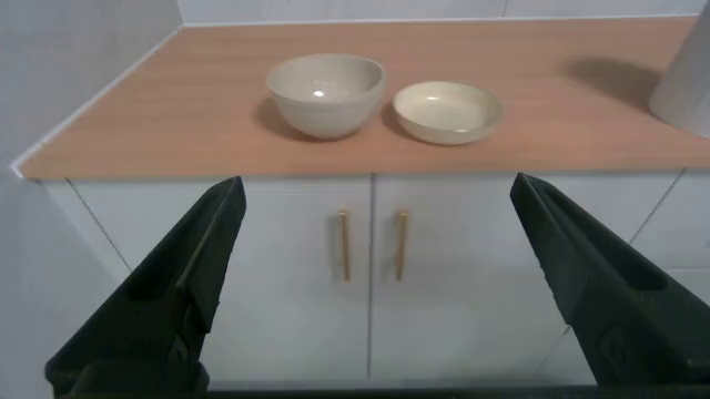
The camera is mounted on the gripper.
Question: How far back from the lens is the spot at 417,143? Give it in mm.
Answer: 457

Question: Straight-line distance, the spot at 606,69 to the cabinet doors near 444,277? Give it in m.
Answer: 0.489

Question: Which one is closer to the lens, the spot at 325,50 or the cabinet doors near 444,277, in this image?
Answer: cabinet doors near 444,277

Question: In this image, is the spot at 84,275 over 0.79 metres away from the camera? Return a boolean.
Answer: False

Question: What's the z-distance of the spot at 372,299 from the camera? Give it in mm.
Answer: 679

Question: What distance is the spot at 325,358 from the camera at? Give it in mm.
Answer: 877

